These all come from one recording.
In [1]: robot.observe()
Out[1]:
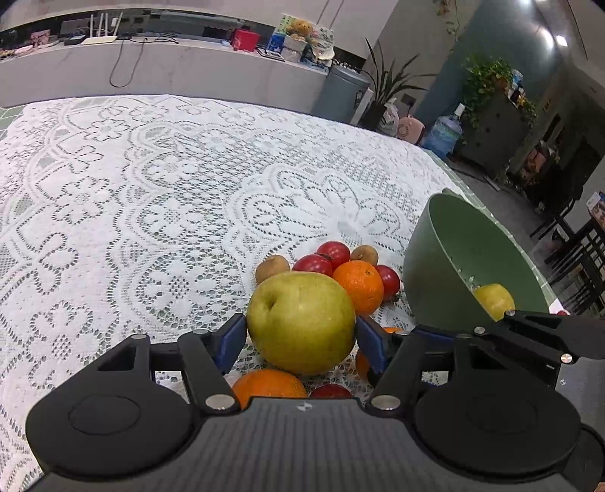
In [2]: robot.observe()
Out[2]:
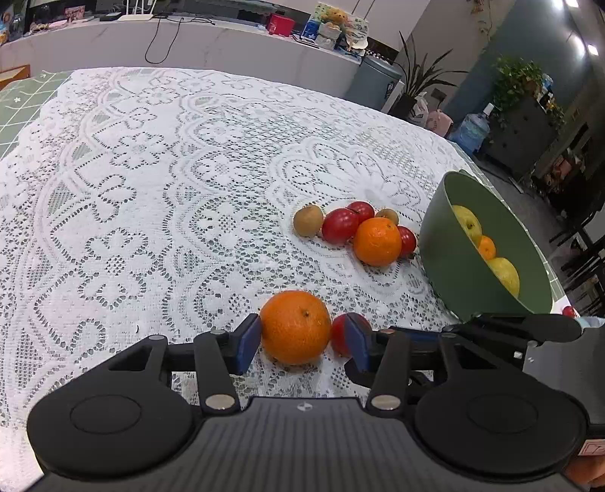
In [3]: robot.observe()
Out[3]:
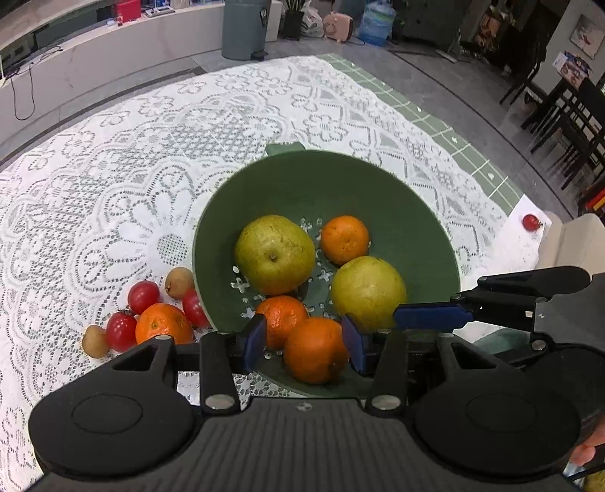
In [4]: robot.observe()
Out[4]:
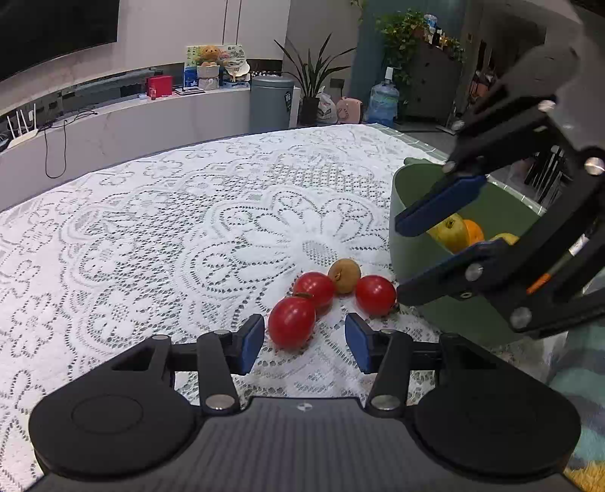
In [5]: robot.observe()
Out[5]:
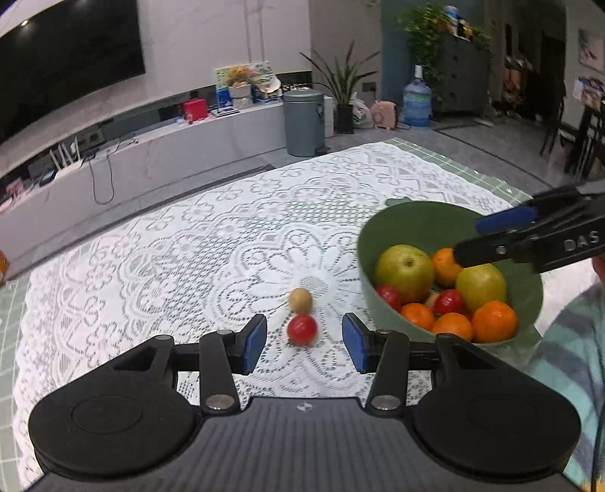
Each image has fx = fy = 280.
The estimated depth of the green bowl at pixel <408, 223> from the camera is 31.5 cm.
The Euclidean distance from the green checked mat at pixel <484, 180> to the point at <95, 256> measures 80.3 cm.
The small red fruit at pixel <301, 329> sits 25.8 cm from the camera.
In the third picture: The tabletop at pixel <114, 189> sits 27.1 cm from the camera.
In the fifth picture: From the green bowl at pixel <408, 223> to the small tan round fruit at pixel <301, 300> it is 15.3 cm.
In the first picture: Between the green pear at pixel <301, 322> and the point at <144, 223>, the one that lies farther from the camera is the point at <144, 223>.
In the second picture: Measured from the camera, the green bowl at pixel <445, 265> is 23.5 cm away.
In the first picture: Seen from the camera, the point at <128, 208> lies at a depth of 21.2 cm.
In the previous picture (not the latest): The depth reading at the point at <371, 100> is 225.3 cm.
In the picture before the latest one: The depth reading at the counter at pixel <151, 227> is 25.7 cm.
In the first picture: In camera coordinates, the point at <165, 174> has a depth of 25.5 cm.
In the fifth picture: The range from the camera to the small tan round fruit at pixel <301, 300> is 28.8 cm.
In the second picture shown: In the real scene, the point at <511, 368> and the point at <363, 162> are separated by 36.1 cm, point to point.
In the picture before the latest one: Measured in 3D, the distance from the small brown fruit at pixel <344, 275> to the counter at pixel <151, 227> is 19.6 cm.
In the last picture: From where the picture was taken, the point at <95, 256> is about 39.1 cm away.
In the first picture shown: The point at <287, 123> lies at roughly 44.6 cm from the camera.
